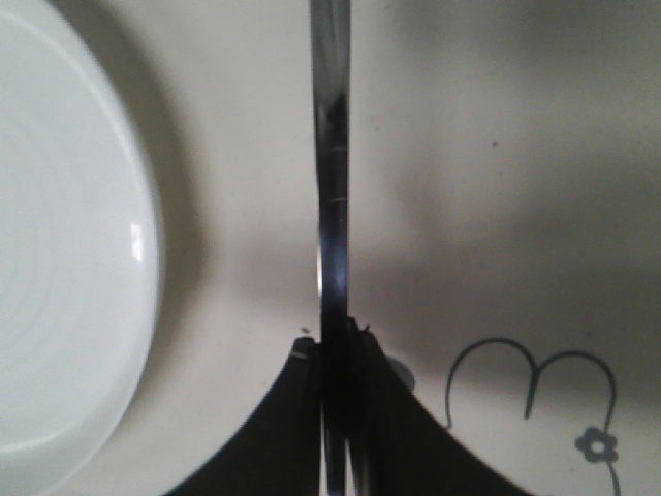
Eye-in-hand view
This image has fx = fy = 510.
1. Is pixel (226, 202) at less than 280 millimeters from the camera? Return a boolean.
true
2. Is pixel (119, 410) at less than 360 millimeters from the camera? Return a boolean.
true
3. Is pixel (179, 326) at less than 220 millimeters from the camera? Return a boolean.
true
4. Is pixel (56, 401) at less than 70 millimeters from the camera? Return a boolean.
false
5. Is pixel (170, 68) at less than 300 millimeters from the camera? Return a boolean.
true
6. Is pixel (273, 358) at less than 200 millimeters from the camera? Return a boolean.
true
